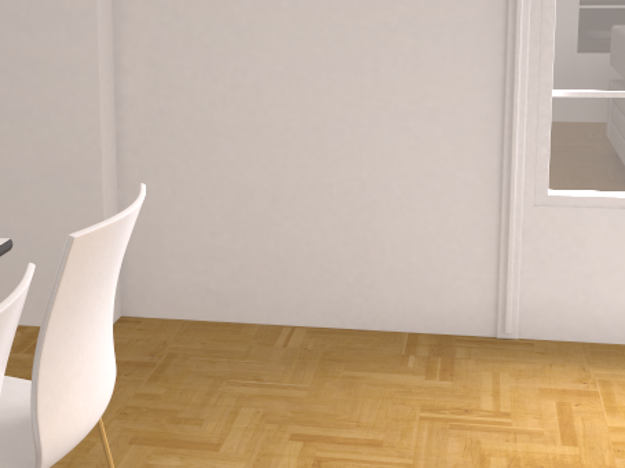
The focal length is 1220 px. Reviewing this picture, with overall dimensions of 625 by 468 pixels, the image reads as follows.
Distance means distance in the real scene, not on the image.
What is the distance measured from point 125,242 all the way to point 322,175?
210 centimetres

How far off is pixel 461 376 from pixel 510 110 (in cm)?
94

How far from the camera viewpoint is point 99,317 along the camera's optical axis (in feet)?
7.97

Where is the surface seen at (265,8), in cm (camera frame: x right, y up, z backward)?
(-17, 81, -437)

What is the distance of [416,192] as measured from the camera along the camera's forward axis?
4.45 metres

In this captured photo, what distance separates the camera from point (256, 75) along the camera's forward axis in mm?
4427

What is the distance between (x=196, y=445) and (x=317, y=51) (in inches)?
61.4

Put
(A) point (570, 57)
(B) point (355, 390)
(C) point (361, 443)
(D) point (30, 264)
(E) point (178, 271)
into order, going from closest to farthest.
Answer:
1. (D) point (30, 264)
2. (C) point (361, 443)
3. (B) point (355, 390)
4. (A) point (570, 57)
5. (E) point (178, 271)

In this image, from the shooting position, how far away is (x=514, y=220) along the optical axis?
4.39 m

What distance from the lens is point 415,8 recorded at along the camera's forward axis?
14.1 feet

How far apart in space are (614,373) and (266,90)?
154 centimetres

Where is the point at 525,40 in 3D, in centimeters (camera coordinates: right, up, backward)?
(73, 67, -425)

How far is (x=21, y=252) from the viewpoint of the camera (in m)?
4.52

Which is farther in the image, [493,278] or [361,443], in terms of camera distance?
[493,278]

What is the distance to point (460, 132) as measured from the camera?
14.4ft

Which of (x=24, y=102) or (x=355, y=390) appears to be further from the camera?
(x=24, y=102)

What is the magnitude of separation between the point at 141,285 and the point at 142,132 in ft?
1.96

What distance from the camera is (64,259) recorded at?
83.7 inches

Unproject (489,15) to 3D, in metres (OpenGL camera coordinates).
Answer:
(0.61, 0.76, -4.27)

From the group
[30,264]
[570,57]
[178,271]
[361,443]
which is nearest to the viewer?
[30,264]

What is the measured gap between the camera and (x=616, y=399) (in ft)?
13.0

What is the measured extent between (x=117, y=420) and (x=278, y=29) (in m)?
1.54

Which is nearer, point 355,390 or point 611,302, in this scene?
point 355,390
